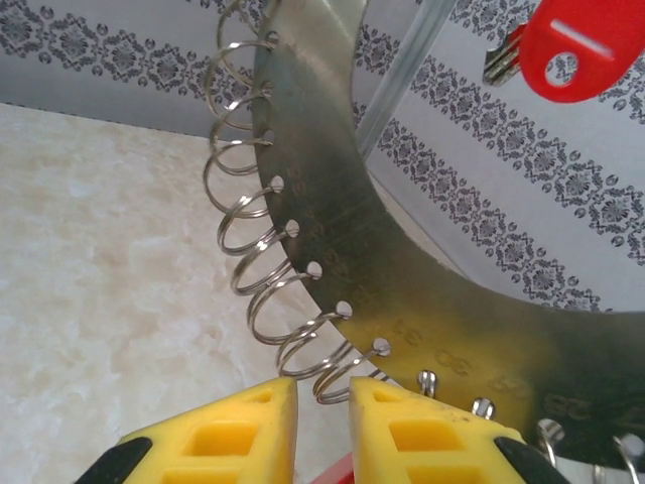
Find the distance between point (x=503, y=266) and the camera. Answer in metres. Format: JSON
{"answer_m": 0.64}
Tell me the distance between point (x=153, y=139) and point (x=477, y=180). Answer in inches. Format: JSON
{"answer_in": 20}
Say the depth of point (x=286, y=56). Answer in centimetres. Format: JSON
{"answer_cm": 9}
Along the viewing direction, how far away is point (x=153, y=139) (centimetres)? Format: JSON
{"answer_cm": 56}
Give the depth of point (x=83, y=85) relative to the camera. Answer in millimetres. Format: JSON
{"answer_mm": 551}
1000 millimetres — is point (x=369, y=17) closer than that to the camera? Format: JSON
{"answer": true}
